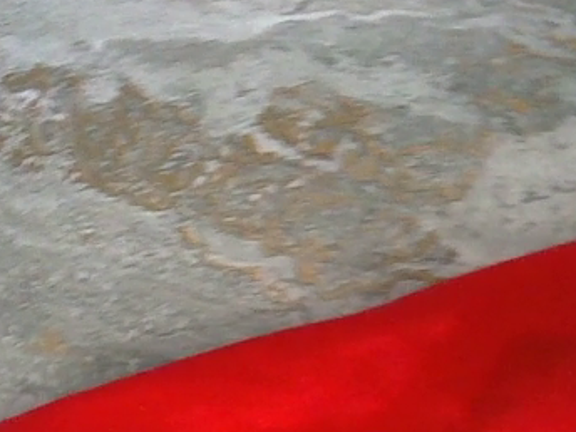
Guess how far the point at x=329, y=397 is from the lens. -> Maybe 5 in.
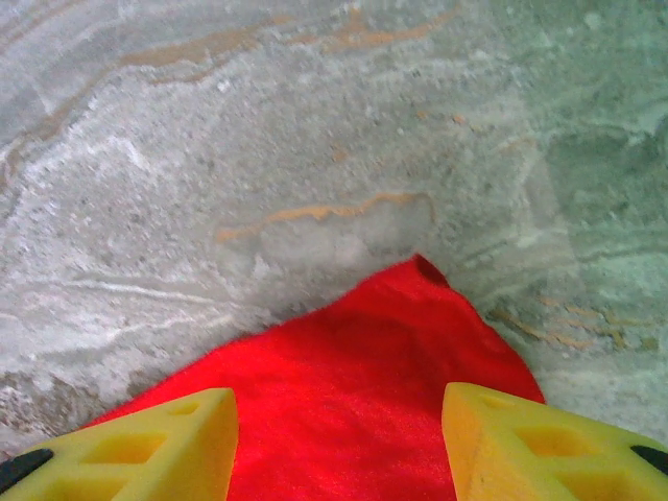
Guess how far the point at x=110, y=382 is from the lens. -> Maybe 6 in.
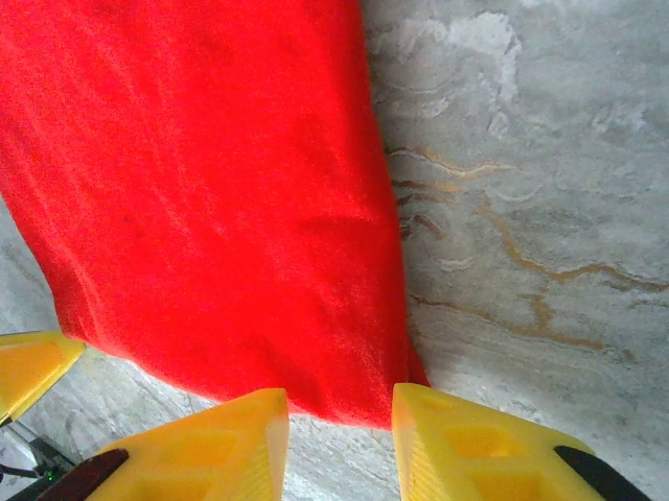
Guess how far the point at x=65, y=405 is from the lens. -> Maybe 14 in.
